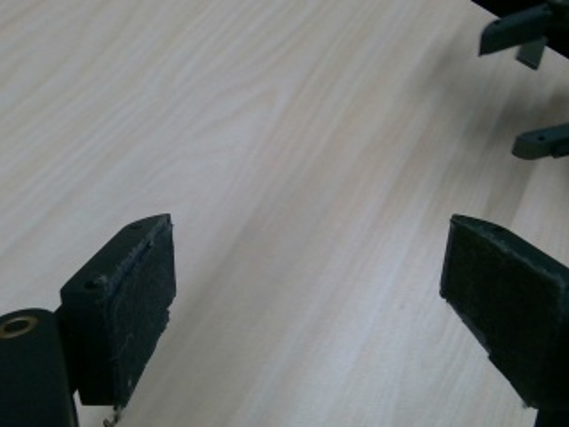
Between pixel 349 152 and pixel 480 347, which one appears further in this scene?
pixel 349 152

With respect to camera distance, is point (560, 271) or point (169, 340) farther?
point (169, 340)

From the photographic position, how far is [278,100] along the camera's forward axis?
0.270m

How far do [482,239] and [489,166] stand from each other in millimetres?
231

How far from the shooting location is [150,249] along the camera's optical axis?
0.266 ft

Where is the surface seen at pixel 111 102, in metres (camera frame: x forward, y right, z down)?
(0.241, -0.110, -0.071)

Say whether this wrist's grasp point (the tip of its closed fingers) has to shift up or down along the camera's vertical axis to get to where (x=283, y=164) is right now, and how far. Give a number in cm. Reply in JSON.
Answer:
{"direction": "up", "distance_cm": 3.8}

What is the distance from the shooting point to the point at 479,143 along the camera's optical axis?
294 millimetres

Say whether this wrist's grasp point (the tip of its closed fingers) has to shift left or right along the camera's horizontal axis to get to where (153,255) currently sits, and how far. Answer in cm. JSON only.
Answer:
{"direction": "left", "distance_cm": 3.6}

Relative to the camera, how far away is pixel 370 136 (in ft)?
0.898

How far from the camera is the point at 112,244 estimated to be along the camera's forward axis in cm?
7.9

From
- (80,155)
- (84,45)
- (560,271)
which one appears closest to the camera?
(560,271)

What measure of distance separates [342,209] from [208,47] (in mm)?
153

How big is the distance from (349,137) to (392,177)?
4.0 cm

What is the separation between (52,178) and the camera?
0.213 meters

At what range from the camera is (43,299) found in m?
0.187

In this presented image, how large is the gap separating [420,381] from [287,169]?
0.144 metres

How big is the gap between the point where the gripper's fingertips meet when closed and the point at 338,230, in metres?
0.127

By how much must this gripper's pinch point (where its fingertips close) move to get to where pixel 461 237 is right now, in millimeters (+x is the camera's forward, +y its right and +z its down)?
(-21, 34, -1)

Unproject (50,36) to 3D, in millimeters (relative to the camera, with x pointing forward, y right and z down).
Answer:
(252, -157, -119)

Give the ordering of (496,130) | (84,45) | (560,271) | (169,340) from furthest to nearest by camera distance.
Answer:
1. (496,130)
2. (84,45)
3. (169,340)
4. (560,271)

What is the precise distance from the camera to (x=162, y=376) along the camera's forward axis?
0.184m

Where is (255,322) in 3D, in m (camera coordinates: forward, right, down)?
(0.204, -0.016, 0.058)

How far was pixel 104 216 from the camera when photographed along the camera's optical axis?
0.210m

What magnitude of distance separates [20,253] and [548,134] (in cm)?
29.4

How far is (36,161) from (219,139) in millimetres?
106
